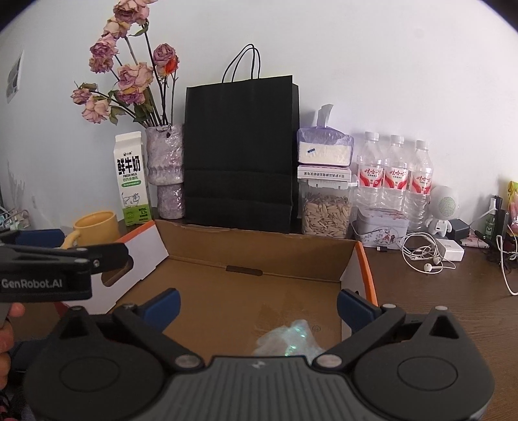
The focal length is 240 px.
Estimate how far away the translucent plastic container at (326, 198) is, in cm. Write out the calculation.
True size ≈ 10.4 cm
Edge pixels: (300, 201), (352, 203)
Apparent size = √((352 - 300)² + (203 - 201)²) = 52 px
Distance = focal length × true size / apparent size = 240 × 10.4 / 52 = 48.0 cm
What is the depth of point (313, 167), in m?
0.408
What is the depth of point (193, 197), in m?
0.550
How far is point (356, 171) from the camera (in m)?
0.496
